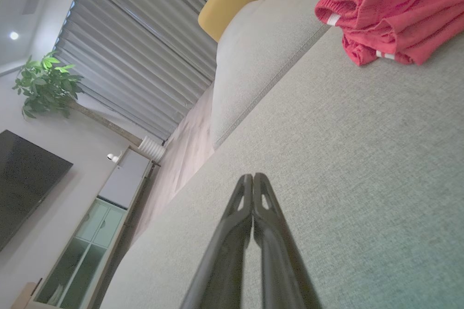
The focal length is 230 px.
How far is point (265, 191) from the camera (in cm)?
9.4
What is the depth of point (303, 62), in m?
0.366
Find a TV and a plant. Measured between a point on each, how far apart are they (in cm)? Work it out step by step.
TV: at (8, 173), depth ≈ 201.3 cm
Plant: at (49, 88), depth ≈ 267.0 cm
Offset across the image ≈ 102.2 cm
Depth offset = 267.0 - 201.3 = 65.7 cm
Total distance = √(offset across the image² + depth offset²) = √(102.2² + 65.7²) = 121.5 cm
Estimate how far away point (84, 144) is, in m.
2.890
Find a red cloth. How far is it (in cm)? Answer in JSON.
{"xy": [399, 15], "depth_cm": 16.2}
